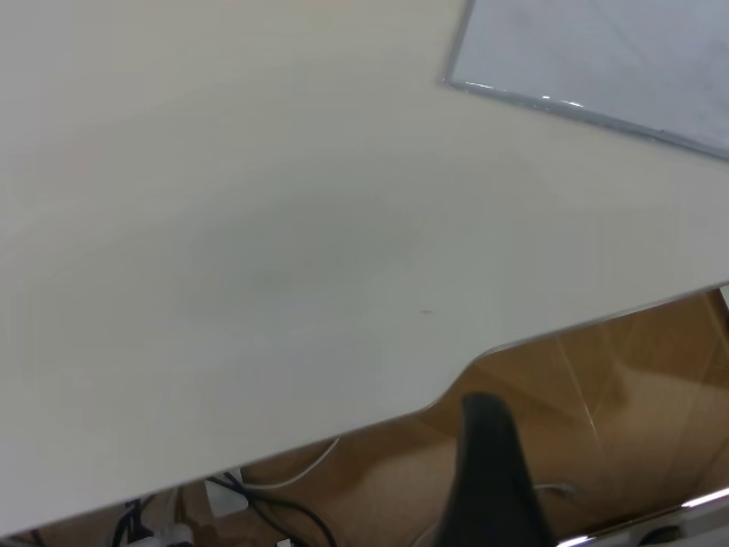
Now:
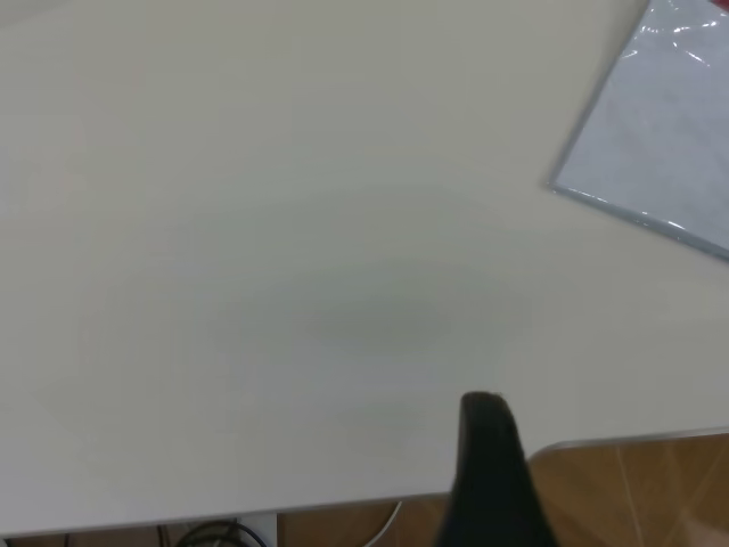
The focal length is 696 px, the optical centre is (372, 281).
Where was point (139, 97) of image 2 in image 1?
out of view
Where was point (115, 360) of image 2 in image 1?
[18, 351]
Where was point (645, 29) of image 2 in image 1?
out of view
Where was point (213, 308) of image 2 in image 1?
[113, 275]
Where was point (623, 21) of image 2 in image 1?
out of view
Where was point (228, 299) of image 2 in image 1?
[128, 263]
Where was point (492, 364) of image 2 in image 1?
[416, 281]
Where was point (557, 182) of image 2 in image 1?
[453, 78]
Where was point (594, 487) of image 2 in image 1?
[532, 355]
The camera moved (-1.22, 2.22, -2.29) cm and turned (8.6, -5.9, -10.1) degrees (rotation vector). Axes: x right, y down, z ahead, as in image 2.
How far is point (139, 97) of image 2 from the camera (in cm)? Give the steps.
In image 1: out of view, so can't triangulate
Depth ≈ 59.1 cm
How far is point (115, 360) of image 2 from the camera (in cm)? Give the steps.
In image 1: (18, 351)
Lens distortion: small
Corrected for the turn = (18, 351) rotated by (-8.6, 5.9, 10.1) degrees = (82, 397)
Shift in y = 397 − 360 = 37 px
Pixels from centre = 397 − 281 = 116 px
Depth = (focal length × move down − pixels from centre × move ahead) ÷ shift = (696 × 2.22 − 116 × (-2.29)) ÷ 37 = (1545.12 − (-265.64)) ÷ 37 = 1810.76 ÷ 37 = 48.9 cm
